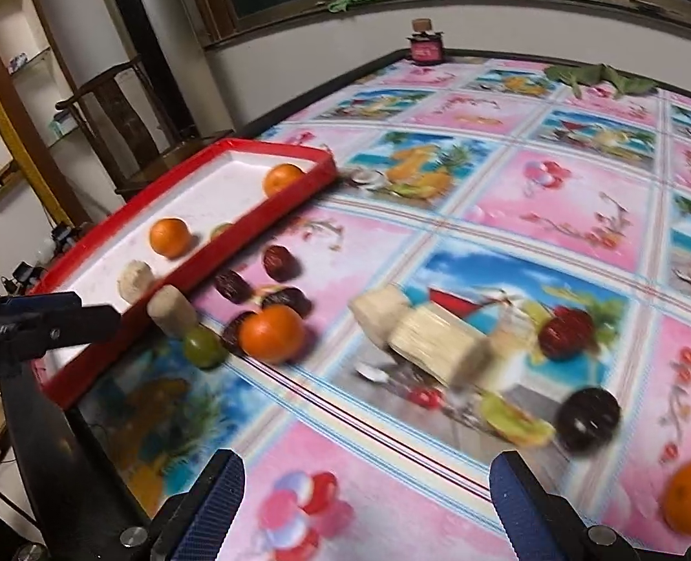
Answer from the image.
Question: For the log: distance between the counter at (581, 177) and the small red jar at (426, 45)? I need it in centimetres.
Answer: ~46.2 cm.

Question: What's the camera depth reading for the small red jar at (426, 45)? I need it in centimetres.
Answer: ~60.2 cm.

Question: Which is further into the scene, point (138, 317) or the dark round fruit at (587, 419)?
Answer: Point (138, 317).

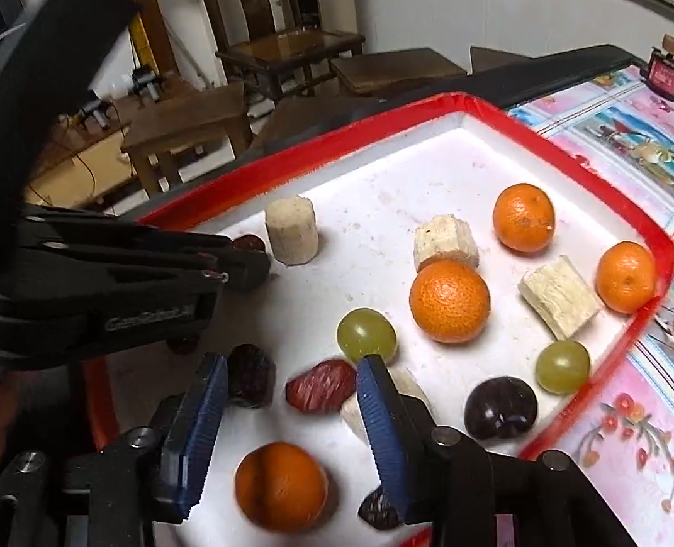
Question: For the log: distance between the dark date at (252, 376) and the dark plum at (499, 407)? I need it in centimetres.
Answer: ~9.8 cm.

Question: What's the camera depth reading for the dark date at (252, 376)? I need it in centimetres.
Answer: ~15.2 cm.

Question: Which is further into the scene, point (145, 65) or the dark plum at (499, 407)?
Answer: Point (145, 65).

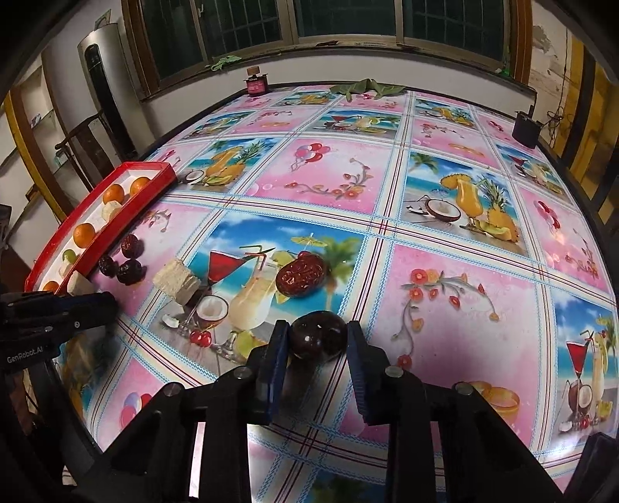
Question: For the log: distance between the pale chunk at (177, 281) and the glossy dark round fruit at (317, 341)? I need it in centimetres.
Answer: ~9.5 cm.

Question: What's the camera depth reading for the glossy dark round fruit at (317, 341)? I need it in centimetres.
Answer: ~10.9 cm.

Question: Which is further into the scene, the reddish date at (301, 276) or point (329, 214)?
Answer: Point (329, 214).

